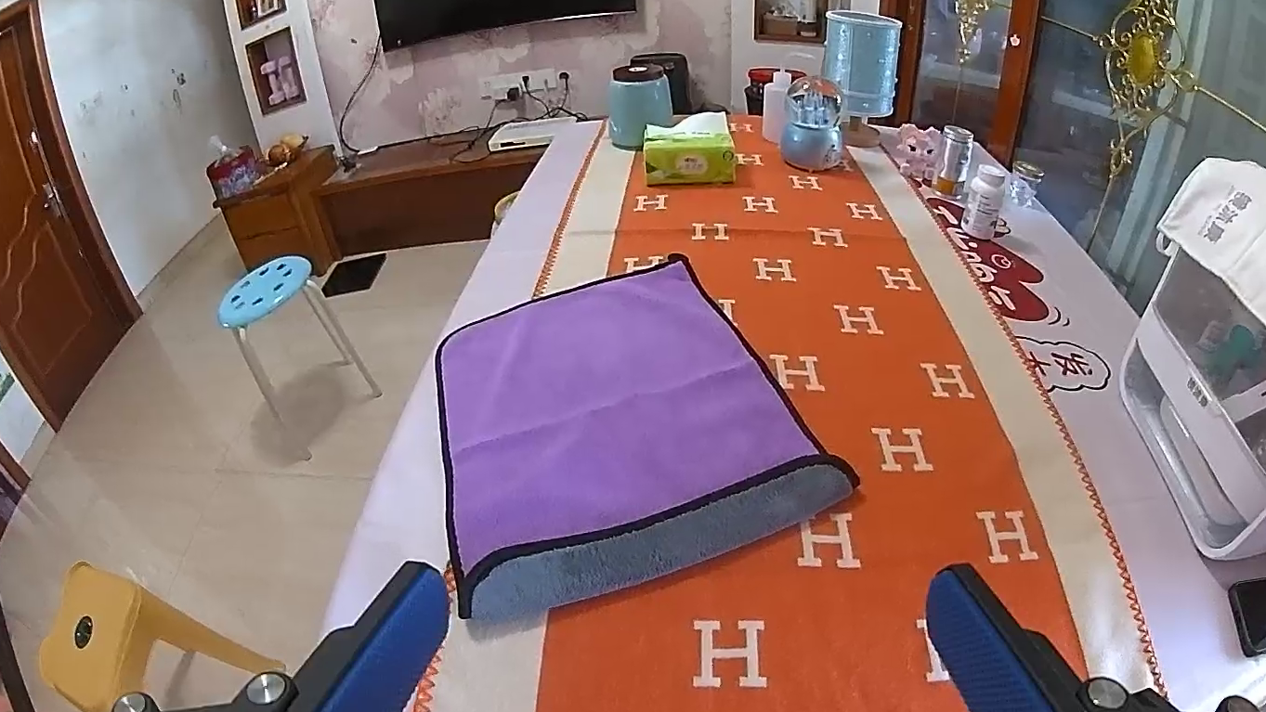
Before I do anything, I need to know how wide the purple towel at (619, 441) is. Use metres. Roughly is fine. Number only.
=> 0.29
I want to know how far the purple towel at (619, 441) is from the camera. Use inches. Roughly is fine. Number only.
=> 18
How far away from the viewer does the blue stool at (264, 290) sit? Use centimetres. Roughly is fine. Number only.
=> 121
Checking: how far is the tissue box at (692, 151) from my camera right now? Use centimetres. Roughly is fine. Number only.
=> 77
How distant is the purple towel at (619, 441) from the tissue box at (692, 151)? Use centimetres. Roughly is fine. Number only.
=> 51
